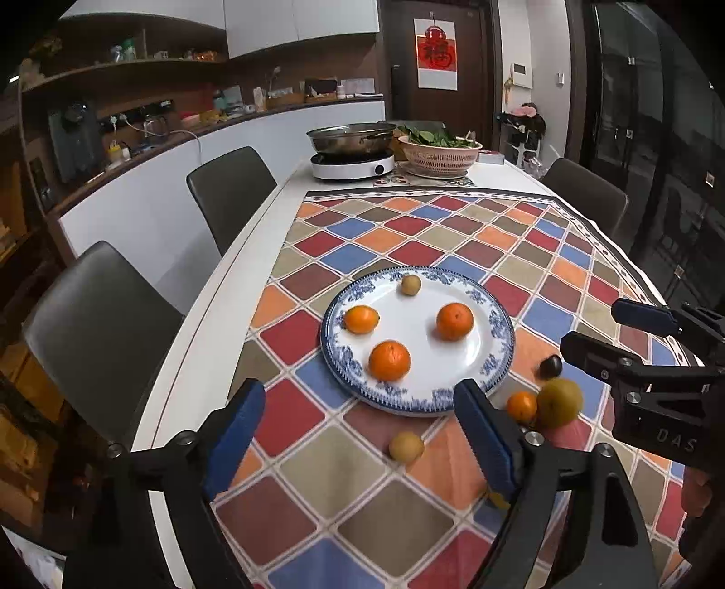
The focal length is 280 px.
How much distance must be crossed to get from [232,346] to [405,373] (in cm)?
20.9

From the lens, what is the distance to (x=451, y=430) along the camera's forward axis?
0.224 metres

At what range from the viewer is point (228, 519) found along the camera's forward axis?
0.168 m

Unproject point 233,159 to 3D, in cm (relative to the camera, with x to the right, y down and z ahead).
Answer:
(-41.4, -48.8, 75.4)

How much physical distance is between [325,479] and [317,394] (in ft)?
0.284

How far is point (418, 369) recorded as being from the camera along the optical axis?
27.2 centimetres

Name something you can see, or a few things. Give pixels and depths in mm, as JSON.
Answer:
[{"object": "plate", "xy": [492, 357], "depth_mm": 264}, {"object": "counter", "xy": [272, 226], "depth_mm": 548}]

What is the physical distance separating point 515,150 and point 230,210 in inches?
79.81

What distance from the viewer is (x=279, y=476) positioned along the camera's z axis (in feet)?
0.662

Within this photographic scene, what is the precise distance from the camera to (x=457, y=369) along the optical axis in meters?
0.266

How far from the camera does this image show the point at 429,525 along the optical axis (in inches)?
6.44

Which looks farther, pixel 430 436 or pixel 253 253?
pixel 253 253

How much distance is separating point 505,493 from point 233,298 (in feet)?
1.317

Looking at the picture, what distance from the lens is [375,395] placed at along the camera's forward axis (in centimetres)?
24.3

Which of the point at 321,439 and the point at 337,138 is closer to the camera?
the point at 321,439

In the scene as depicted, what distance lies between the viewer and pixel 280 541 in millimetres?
158

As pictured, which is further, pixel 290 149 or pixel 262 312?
pixel 290 149

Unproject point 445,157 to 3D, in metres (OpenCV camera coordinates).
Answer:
(0.224, -0.393, 0.628)
